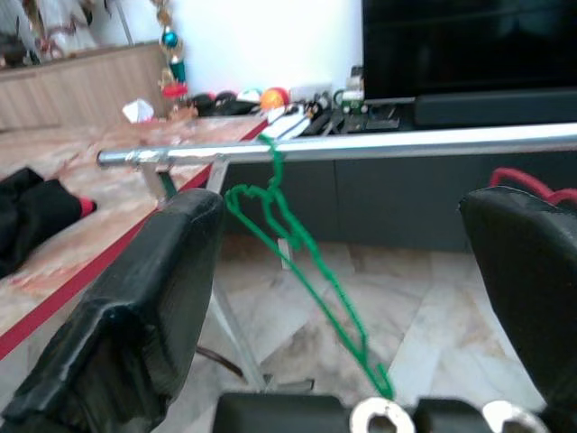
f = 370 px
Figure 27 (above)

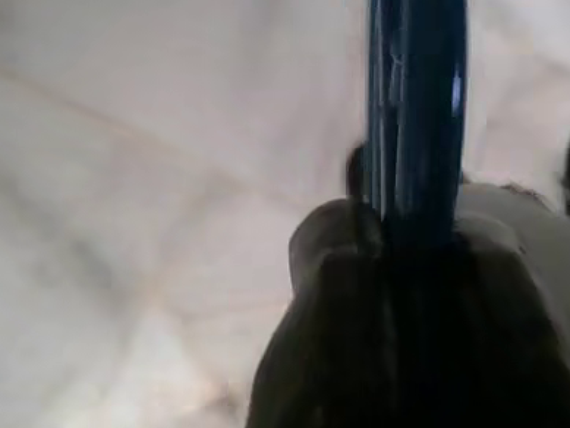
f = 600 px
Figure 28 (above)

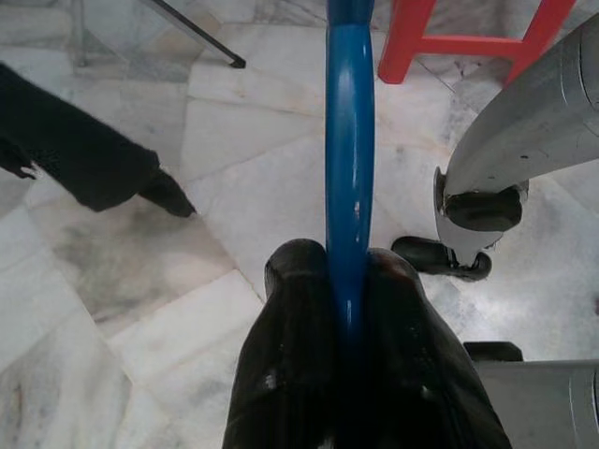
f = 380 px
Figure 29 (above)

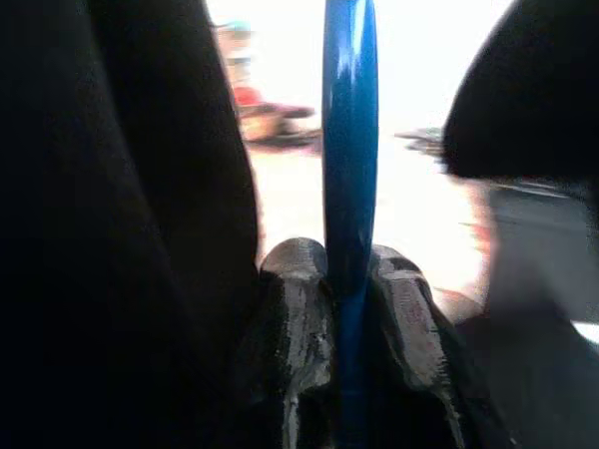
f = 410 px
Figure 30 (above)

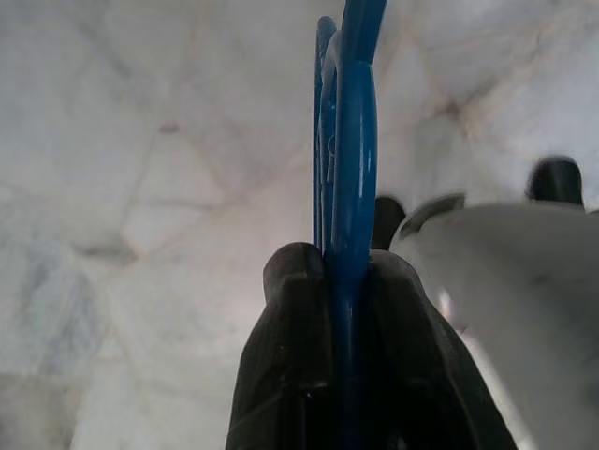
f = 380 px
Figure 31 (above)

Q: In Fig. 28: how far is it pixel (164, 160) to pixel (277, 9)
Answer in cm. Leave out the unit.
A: 18.9
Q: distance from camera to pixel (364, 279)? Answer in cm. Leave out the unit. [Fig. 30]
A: 7.4
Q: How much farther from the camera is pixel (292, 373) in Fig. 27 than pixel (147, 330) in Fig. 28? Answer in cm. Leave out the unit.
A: 38.4
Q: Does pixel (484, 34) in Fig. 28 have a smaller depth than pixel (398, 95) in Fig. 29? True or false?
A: True.
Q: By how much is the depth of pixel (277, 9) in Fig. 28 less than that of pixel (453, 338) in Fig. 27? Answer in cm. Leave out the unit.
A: 49.4
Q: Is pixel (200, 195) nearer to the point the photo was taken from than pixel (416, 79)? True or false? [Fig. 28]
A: False.
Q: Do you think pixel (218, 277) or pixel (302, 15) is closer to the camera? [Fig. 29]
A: pixel (218, 277)
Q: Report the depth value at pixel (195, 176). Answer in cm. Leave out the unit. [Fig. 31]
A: 66.2
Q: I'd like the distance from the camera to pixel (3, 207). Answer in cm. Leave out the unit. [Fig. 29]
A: 90.0
